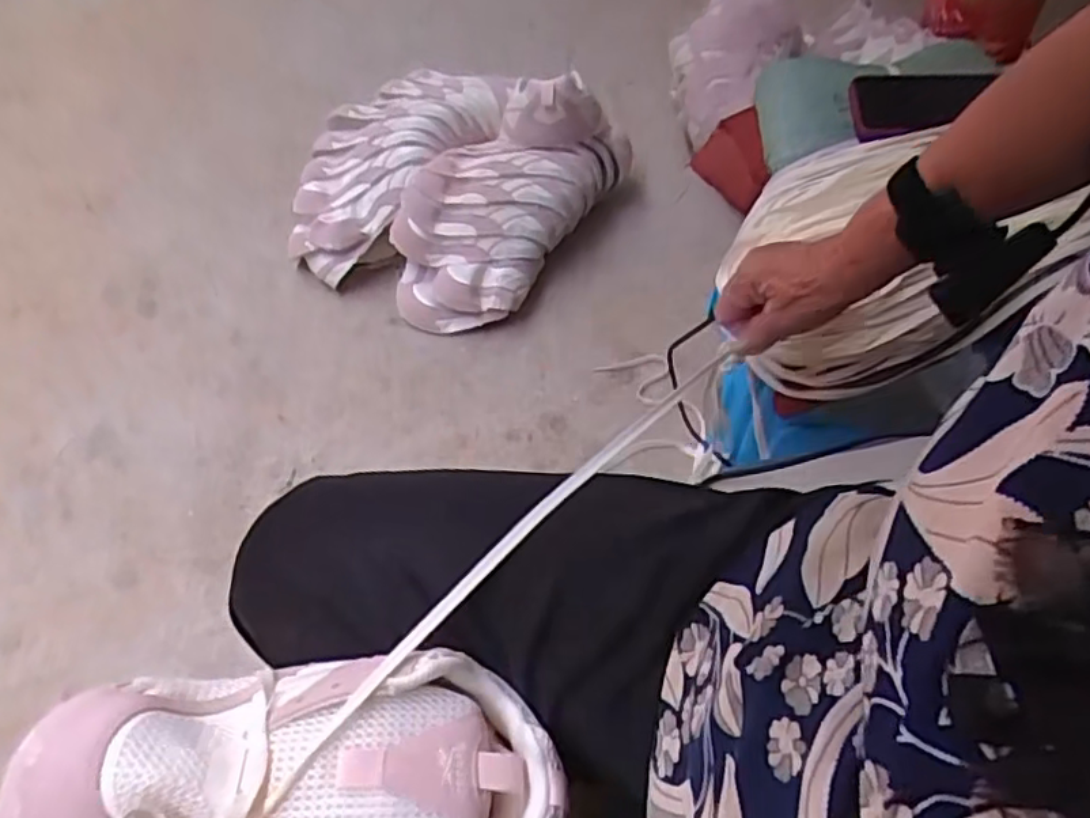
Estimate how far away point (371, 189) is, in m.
1.09
